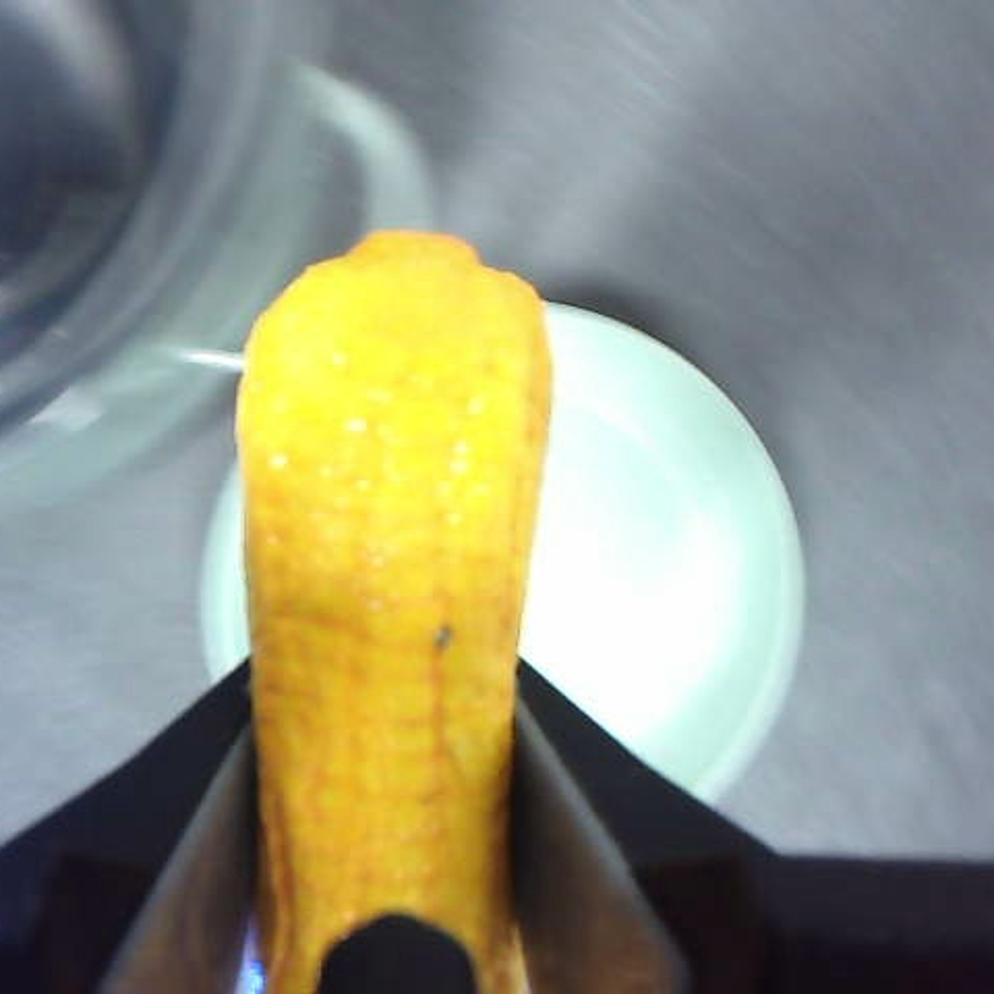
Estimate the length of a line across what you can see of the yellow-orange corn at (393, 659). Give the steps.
Physical size ~ 7.4 cm
Edges: (393, 232), (393, 912)
Size in the image = 912 - 232 = 680 px
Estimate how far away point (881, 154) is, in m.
0.343
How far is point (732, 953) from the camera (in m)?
0.062
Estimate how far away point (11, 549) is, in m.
0.339
